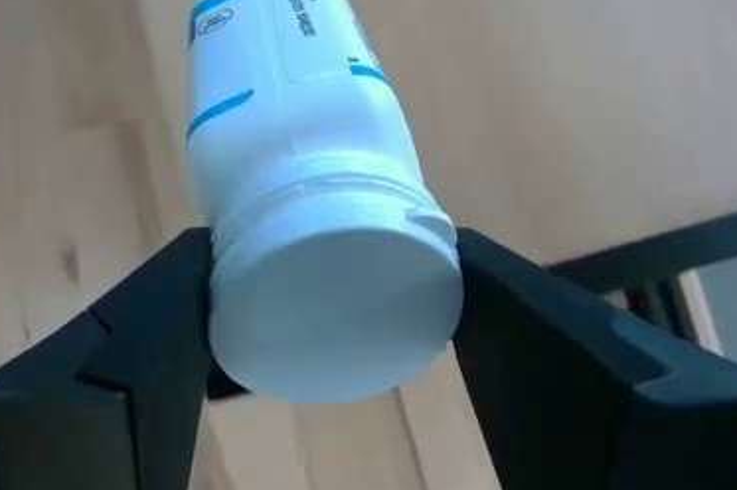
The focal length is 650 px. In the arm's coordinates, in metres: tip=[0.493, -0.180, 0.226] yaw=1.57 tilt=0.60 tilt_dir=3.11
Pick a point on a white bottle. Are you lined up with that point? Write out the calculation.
White bottle: pixel (299, 117)
Spot straight below the gripper: (345, 265)
Offset right in the picture ~ -0.008 m
Offset up in the picture ~ 0.023 m
Picture right, in the arm's axes = (cos(yaw), sin(yaw)) = (cos(1.57), sin(1.57)) = (0.001, 1.000)
Picture up, in the arm's axes = (-sin(yaw), cos(yaw)) = (-1.000, 0.001)
Move = offset right * picture right + offset up * picture up = -0.008 * (0.001, 1.000) + 0.023 * (-1.000, 0.001) = (-0.023, -0.008) m
Target = tip + move = (0.493, -0.180) + (-0.023, -0.008) = (0.470, -0.188) m
Distance to move = sqrt((-0.023)**2 + (-0.008)**2) = 0.024 m
Lined up (within 0.02 m)? 0.024 >= 0.02, so no
